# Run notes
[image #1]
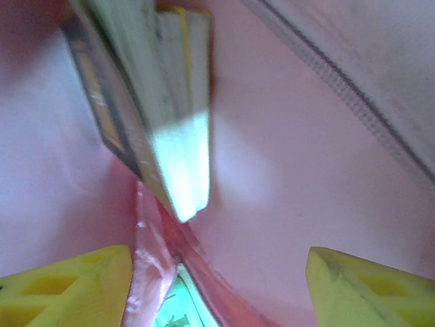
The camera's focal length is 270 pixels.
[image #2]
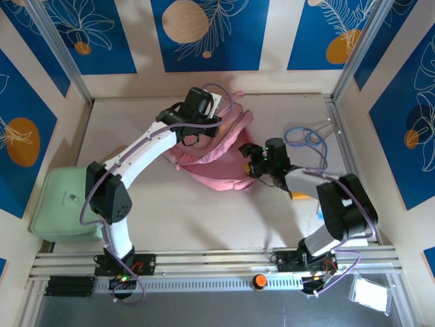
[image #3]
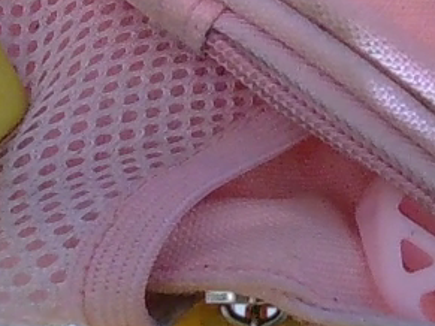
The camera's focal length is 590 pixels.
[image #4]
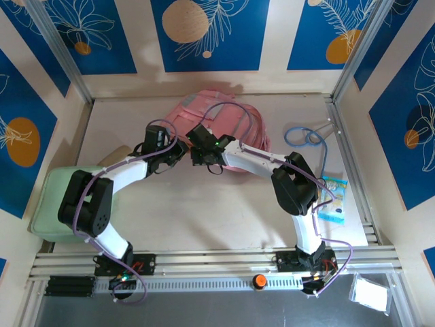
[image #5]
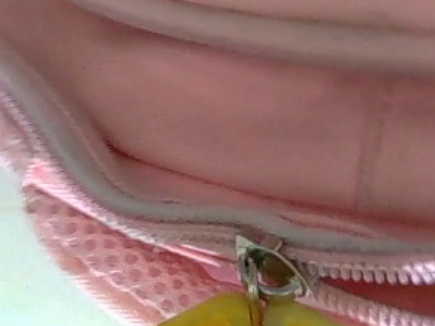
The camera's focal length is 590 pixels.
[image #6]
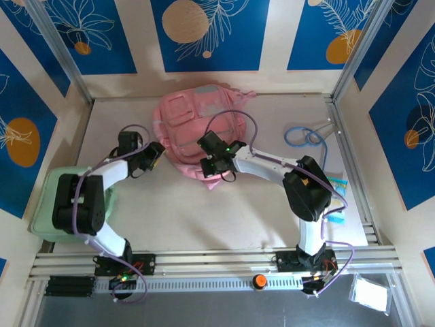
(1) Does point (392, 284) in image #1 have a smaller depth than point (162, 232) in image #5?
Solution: Yes
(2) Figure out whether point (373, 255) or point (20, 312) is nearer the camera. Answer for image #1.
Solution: Point (20, 312)
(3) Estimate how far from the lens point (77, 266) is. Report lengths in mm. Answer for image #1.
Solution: 75 mm
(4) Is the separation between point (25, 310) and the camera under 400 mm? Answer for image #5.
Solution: Yes
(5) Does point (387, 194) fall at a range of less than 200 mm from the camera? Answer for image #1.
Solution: Yes
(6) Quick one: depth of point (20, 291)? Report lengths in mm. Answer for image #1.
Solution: 63 mm
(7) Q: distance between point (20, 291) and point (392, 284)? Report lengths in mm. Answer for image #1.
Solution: 94 mm
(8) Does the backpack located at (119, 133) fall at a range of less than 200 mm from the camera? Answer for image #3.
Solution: Yes
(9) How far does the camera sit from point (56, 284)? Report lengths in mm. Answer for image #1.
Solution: 73 mm
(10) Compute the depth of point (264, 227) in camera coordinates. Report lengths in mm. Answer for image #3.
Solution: 84 mm
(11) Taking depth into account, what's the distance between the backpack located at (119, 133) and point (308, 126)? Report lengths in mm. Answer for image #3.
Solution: 29 mm
